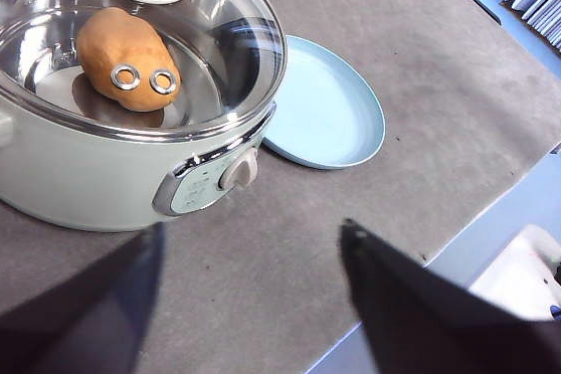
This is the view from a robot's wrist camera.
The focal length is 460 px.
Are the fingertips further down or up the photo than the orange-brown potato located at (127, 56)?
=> Down.
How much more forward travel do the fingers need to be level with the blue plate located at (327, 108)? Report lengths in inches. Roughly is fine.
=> 17 in.
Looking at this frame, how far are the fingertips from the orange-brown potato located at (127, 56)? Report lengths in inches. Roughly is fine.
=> 10 in.
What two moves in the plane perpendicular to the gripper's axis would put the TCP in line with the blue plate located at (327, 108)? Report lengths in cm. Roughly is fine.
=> Right by 9 cm, down by 8 cm.
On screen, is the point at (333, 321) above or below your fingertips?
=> Below.
